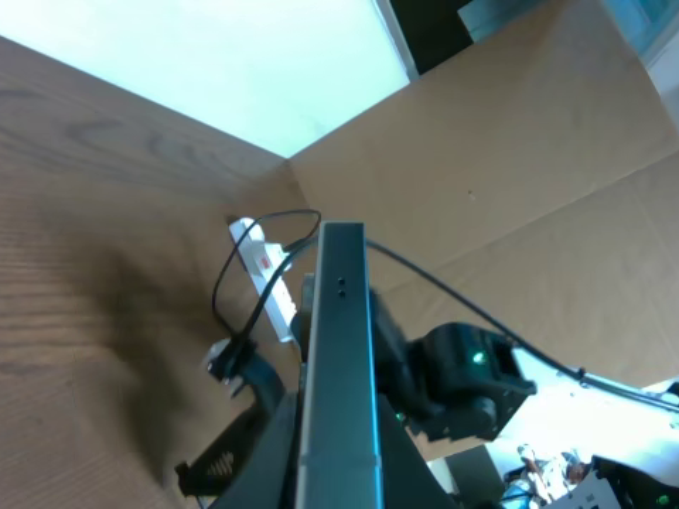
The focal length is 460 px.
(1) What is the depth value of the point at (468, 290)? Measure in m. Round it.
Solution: 1.02
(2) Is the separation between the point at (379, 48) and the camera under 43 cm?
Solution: No
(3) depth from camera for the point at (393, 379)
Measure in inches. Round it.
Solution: 13
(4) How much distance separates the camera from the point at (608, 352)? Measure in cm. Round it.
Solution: 93
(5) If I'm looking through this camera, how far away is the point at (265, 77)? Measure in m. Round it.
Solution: 0.79
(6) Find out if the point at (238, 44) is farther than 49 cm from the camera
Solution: Yes
